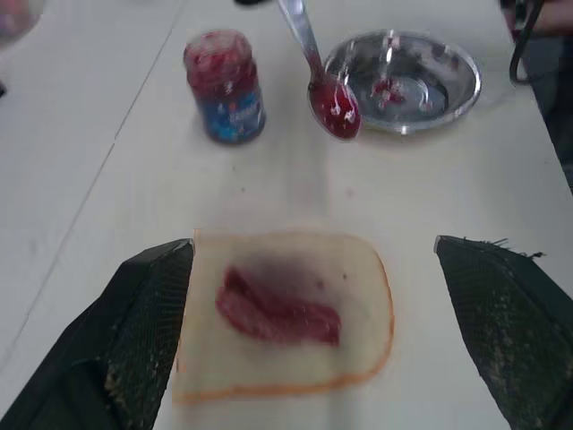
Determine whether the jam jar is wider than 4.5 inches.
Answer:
No.
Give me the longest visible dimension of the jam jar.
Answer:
~3.6 inches.
